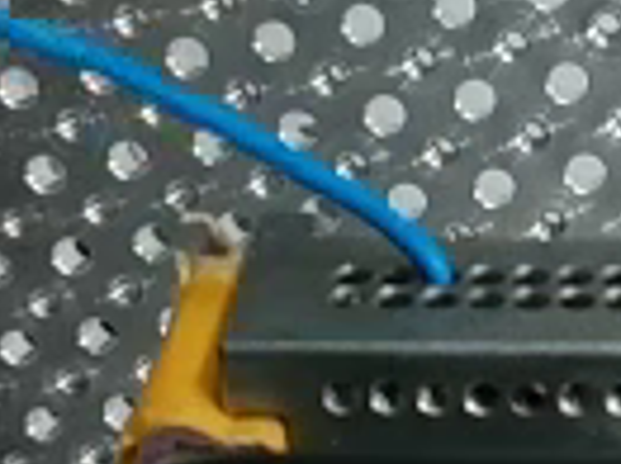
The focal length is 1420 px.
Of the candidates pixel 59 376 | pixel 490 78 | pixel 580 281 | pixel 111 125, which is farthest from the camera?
pixel 59 376

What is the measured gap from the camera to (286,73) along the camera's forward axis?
307mm

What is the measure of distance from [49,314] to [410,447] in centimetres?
23.3

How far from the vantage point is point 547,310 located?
118 mm

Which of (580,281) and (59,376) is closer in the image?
(580,281)

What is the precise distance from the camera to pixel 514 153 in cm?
30.0

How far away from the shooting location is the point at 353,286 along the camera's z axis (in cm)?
12.4

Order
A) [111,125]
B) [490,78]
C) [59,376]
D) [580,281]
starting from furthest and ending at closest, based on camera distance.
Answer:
[59,376], [111,125], [490,78], [580,281]

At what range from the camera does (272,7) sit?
0.30 m

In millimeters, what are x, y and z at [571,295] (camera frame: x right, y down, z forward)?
(22, 6, 120)

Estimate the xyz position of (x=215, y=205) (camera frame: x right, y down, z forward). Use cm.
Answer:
(-2.1, -0.6, 32.2)

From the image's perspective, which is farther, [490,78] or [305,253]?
[490,78]

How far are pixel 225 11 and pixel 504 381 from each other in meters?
0.20

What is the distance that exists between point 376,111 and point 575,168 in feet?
0.15

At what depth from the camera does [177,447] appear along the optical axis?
11.9cm

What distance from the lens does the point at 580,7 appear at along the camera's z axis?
28.6 cm

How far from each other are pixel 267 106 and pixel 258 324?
0.19 meters

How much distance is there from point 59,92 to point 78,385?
7.3 cm

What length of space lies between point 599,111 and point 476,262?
0.18 m

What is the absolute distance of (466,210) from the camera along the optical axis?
0.31 m

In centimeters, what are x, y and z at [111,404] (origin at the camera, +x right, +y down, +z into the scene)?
(-4.7, 4.1, 34.7)

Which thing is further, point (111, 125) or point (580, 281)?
point (111, 125)

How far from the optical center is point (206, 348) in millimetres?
126
